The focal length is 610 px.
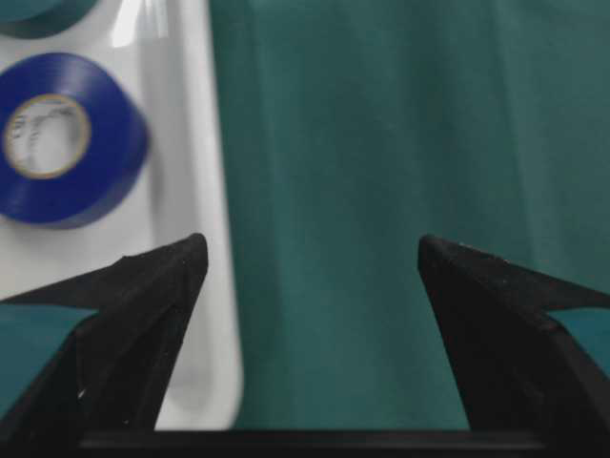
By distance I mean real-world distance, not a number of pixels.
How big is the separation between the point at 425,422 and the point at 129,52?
20.7 centimetres

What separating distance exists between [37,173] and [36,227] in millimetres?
29

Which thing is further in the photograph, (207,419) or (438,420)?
(438,420)

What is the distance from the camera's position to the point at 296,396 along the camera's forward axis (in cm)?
24.8

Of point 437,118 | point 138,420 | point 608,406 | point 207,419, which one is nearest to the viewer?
point 608,406

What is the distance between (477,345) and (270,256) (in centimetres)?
13.6

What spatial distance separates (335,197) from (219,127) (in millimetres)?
61

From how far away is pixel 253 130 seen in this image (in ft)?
0.883

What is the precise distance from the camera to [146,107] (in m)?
0.274

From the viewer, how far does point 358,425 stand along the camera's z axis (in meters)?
0.244

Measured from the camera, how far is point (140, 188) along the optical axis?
268 mm

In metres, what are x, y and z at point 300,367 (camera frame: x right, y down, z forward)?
(0.002, 0.059, 0.250)

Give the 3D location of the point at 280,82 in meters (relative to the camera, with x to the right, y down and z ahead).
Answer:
(-0.007, -0.064, 0.272)

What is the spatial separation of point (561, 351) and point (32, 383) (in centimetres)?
7.8

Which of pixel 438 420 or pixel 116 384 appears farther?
pixel 438 420

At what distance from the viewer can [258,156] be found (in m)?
0.267

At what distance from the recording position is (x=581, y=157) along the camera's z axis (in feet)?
0.828

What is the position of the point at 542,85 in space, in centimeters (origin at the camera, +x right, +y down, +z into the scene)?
(10.6, -6.0, 25.9)

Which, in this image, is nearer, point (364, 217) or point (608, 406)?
point (608, 406)

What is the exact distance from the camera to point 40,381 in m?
0.090

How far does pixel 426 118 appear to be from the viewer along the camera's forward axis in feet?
0.860

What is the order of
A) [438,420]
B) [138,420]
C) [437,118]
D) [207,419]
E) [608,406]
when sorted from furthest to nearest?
[437,118] > [438,420] > [207,419] > [138,420] > [608,406]
